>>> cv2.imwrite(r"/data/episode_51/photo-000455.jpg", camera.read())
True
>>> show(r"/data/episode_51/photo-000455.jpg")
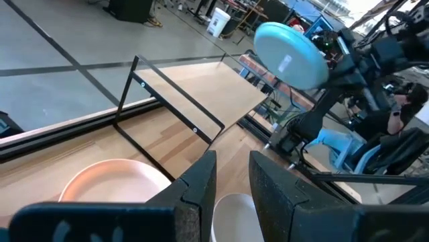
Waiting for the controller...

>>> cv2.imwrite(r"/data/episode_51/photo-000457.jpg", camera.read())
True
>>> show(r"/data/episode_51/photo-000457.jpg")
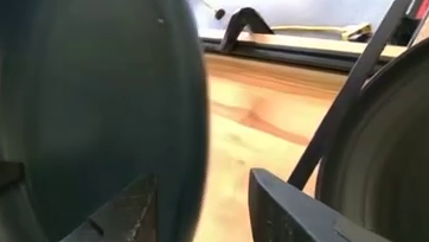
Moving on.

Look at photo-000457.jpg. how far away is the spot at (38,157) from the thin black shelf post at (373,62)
Best guess: 0.21 metres.
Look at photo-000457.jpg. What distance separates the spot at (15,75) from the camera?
Approximately 0.23 metres.
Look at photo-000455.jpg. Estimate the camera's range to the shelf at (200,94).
About 0.47 metres from the camera.
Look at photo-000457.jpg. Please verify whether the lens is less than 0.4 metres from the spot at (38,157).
yes
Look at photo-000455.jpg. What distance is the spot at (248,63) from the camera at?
Maybe 1.76 metres.
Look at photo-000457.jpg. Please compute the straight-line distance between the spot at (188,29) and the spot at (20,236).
Around 0.19 metres, point to point.
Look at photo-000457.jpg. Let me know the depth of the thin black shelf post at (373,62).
0.23 metres, roughly.
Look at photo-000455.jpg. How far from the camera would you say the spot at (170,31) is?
The camera is 4.29 metres from the spot at (170,31).
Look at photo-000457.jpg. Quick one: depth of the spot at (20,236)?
The camera is 0.22 metres from the spot at (20,236).
